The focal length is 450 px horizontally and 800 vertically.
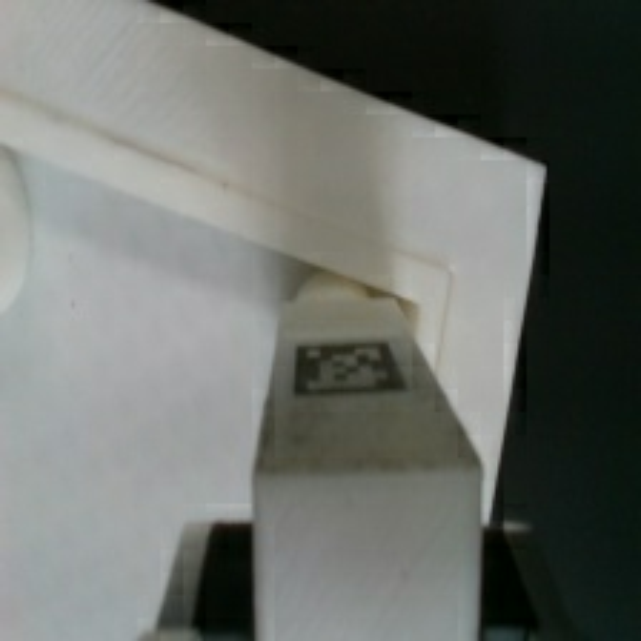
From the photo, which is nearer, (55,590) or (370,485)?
(370,485)

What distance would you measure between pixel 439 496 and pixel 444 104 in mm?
99

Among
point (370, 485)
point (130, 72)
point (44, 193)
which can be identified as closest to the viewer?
point (370, 485)

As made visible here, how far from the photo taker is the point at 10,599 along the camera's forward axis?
15.6 cm

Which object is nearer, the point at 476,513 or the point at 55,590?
the point at 476,513

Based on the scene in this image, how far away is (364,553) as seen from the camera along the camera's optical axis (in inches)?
2.41

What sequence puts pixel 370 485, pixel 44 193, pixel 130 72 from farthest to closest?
pixel 44 193 > pixel 130 72 > pixel 370 485

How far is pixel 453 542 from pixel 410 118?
7.1cm

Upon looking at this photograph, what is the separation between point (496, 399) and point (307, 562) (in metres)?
0.081

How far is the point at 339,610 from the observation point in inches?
2.43

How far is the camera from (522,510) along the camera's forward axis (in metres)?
0.159

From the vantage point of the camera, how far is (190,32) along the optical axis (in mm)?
112

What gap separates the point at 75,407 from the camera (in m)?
0.148

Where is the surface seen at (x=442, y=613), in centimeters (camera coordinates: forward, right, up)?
(6.3, 1.6, -2.3)

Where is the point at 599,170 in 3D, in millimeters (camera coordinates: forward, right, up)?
(146, 88, 26)

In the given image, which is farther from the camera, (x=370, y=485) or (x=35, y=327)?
(x=35, y=327)

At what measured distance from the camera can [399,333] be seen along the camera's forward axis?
0.097 meters

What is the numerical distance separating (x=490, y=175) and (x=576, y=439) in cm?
7.2

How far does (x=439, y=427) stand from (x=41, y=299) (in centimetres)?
13.2

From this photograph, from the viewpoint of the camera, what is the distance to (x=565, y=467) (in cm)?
15.7

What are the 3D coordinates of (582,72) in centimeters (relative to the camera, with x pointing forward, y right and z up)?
(14.2, 8.1, 4.3)

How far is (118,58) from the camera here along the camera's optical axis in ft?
0.370

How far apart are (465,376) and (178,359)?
89mm
